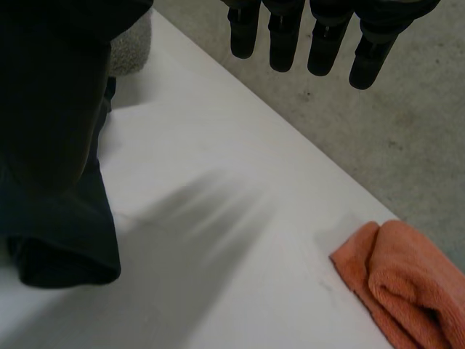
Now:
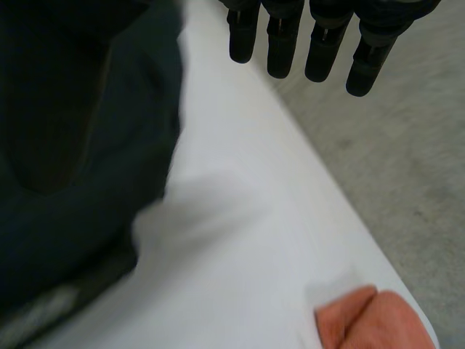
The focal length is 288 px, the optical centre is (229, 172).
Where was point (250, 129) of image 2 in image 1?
[209, 99]
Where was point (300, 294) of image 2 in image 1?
[310, 244]
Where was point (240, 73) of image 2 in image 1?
[182, 50]
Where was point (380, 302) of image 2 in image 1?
[388, 232]
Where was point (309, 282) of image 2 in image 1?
[315, 231]
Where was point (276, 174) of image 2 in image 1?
[248, 136]
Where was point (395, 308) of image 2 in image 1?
[403, 232]
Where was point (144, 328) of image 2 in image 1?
[154, 316]
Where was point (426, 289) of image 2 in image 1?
[418, 214]
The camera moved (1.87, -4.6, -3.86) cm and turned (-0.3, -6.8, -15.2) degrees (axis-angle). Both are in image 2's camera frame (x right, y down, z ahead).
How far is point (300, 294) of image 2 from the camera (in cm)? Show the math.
In image 1: (310, 244)
Lens distortion: small
With the camera's turn undone = (310, 244) rotated by (0.3, 6.8, 15.2) degrees = (325, 269)
Shift in x = 325 - 300 = 25 px
Pixels from centre = 325 - 229 = 96 px
Depth = (focal length * move right - pixels from centre * move ahead) / shift = (288 * 1.87 - 96 * (-3.86)) / 25 = (538.56 - (-370.56)) / 25 = 909.12 / 25 = 36.4 cm
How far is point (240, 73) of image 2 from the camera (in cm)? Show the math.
In image 1: (182, 50)
Lens distortion: small
With the camera's turn undone = (182, 50) rotated by (0.3, 6.8, 15.2) degrees = (250, 45)
Shift in y = 45 - 73 = -28 px
Pixels from centre = 45 - 172 = -127 px
Depth = (focal length * move down - pixels from centre * move ahead) / shift = (288 * (-4.6) - (-127) * (-3.86)) / (-28) = (-1324.8 - 490.22) / (-28) = -1815.02 / (-28) = 64.8 cm
